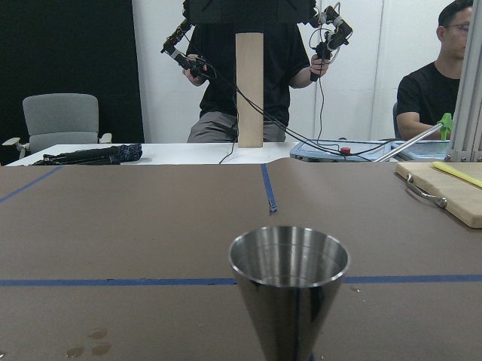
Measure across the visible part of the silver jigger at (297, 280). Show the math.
Physical span ≈ 4.7 cm
Opposite edges: (277, 227), (317, 333)
Span in pixels = √((317 − 277)² + (333 − 227)²) = 113 px
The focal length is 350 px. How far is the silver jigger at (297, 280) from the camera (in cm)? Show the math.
Distance from the camera = focal length × physical span / span in pixels = 350 × 4.7 / 113 = 14.6 cm
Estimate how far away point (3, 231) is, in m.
0.430
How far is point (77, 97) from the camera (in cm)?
223.2
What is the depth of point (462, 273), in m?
0.330
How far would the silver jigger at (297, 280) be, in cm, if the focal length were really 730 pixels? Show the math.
Distance from the camera = focal length × physical span / span in pixels = 730 × 4.7 / 113 = 30.4 cm
